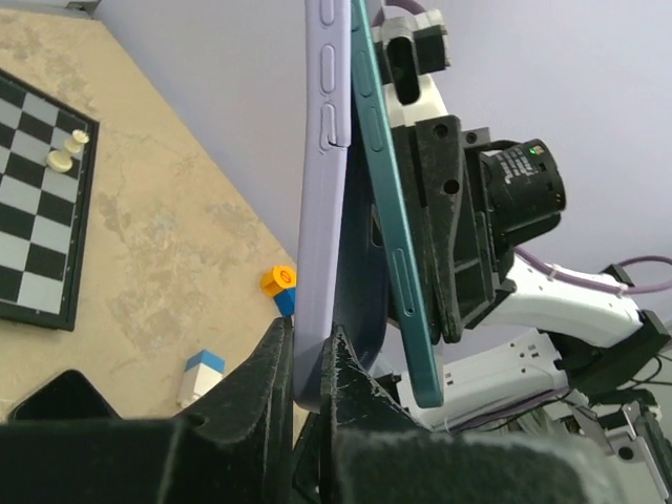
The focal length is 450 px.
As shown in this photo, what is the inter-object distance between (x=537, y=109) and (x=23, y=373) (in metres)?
0.74

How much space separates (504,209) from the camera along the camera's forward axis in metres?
0.31

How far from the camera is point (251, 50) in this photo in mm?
765

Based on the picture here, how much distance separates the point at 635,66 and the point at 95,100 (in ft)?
2.58

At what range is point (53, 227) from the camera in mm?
465

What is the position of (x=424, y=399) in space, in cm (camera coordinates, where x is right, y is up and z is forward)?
(2.7, -4.5, 13.7)

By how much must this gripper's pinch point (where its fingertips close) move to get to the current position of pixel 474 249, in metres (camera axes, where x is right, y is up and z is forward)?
(0.079, 0.027, 0.085)

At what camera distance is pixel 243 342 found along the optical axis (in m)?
0.63

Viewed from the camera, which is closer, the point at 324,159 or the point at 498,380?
the point at 324,159

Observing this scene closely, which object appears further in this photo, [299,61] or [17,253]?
[299,61]

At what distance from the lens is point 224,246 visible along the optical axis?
2.328 feet

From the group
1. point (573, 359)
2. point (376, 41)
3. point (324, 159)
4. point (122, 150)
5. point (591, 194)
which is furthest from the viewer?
point (591, 194)

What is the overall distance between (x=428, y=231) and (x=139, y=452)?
179 mm

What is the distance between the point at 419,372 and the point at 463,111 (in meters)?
0.67

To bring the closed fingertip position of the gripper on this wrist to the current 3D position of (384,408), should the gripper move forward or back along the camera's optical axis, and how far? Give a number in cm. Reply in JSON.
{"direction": "back", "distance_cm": 6.9}

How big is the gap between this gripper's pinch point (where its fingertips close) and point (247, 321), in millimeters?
530

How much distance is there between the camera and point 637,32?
63.6 cm

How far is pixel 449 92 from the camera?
718 mm

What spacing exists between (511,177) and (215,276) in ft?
1.53

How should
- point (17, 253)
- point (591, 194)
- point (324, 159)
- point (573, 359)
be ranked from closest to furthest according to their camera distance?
point (324, 159) < point (17, 253) < point (573, 359) < point (591, 194)

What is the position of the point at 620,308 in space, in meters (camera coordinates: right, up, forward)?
(0.279, -0.055, 0.440)

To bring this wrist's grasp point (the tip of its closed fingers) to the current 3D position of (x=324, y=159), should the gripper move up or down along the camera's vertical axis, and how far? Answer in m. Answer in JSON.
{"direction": "up", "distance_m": 0.050}

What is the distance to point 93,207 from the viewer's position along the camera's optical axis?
547 mm

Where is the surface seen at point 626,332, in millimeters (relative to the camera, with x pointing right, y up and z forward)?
(294, -81, 453)

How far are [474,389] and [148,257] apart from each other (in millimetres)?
435

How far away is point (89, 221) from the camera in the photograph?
0.53 meters

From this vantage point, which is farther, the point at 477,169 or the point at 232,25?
the point at 232,25
